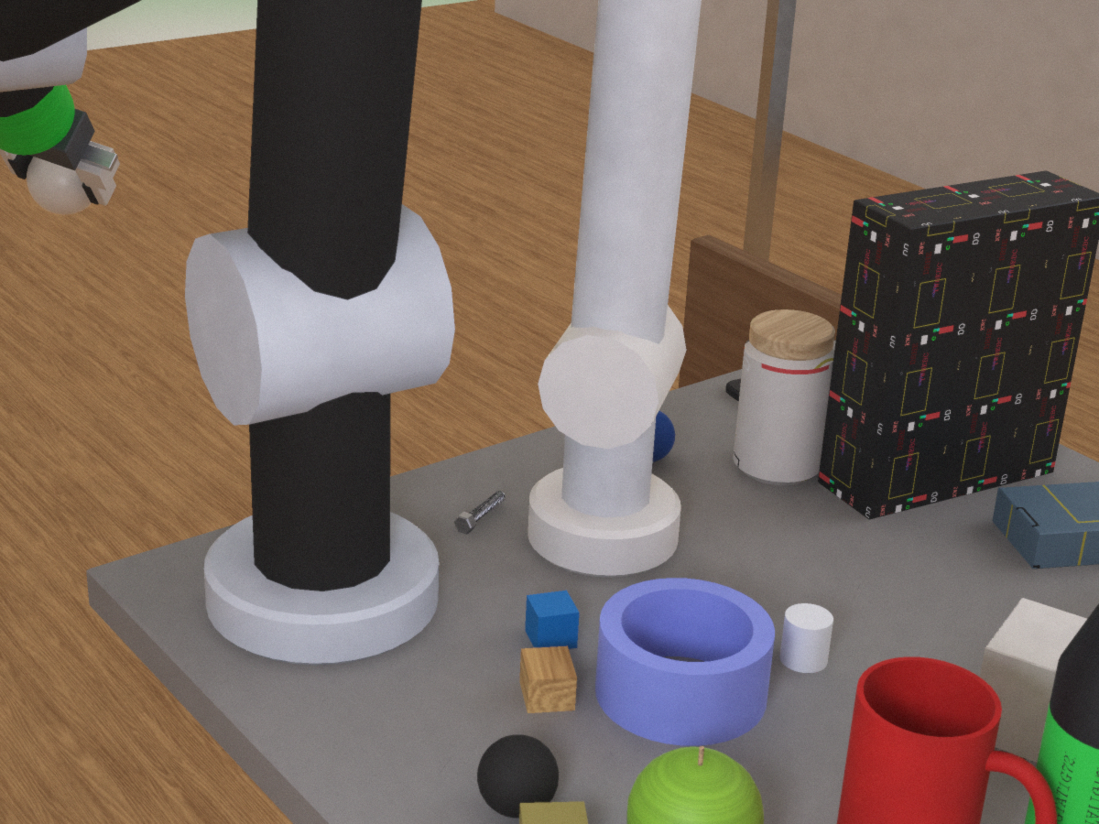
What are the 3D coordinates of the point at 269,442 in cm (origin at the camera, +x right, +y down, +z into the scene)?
(-16.1, 1.8, 100.2)

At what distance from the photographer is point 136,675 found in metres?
2.54

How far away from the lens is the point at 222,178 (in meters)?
4.52

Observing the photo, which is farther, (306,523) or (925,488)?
(925,488)

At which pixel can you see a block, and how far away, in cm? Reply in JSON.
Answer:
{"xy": [551, 620], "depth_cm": 104.2}

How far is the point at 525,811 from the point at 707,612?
0.21m

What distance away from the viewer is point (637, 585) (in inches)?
40.68

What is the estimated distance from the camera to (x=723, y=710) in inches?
38.12

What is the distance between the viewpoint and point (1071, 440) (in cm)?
336.2

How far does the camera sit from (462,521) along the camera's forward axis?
1170 millimetres

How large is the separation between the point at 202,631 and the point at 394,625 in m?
0.12

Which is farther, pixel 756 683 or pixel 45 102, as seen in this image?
pixel 45 102

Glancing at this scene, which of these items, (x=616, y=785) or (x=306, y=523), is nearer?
(x=616, y=785)

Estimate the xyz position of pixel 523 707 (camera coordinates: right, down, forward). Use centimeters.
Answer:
(-1.5, 17.0, 100.0)

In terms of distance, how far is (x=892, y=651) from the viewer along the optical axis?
3.506 feet

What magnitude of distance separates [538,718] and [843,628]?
21.8 cm

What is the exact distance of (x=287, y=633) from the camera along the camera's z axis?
3.331 ft

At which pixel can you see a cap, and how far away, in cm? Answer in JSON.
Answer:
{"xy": [806, 638], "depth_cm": 103.2}

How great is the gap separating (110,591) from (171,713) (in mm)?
1425
